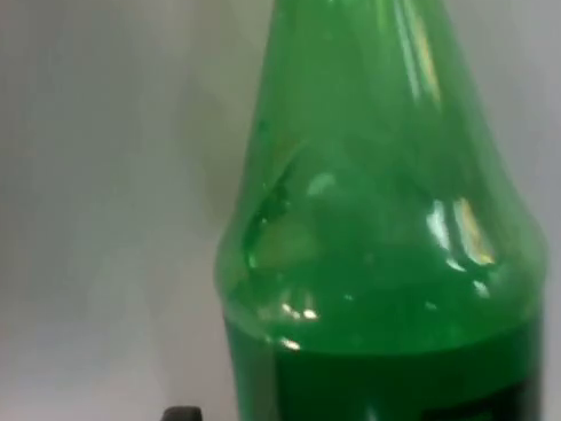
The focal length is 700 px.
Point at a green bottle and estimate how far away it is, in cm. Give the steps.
Pixel: (381, 259)
Edge pixels: (220, 248), (544, 248)
Size in the image = 544 - 220 = 324 px
Actual size ≈ 8.0 cm
Distance = focal length * actual size / size in the image = 700 * 8.0 / 324 = 17.3 cm
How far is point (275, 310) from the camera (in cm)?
16.2
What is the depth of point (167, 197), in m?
0.159
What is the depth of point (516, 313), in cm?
17.0
